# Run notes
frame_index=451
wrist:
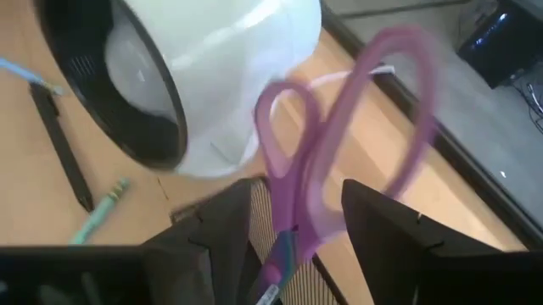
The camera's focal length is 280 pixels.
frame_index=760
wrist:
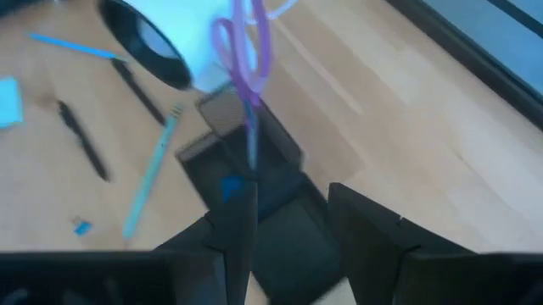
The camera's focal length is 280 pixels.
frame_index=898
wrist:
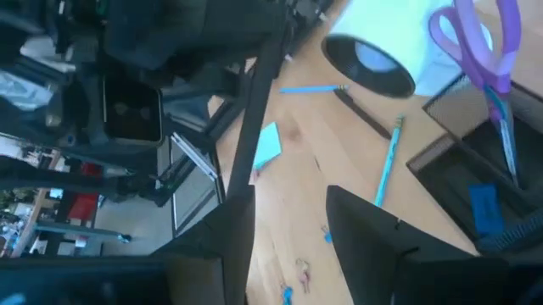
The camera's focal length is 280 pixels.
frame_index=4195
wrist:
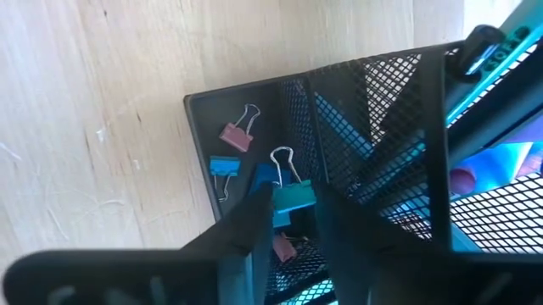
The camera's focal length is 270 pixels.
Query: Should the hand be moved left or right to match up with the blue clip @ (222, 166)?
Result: left
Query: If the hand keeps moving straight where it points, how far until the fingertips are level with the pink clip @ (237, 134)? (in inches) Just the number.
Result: 1.6
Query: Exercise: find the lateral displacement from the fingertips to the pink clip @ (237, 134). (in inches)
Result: left 1.1
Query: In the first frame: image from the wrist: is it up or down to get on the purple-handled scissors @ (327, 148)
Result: up
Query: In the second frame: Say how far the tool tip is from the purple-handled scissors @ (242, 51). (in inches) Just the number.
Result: 6.8
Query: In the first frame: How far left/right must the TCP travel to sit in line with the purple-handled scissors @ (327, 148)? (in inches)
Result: right 0.5
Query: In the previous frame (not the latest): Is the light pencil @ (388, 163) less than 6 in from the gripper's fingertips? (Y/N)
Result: N
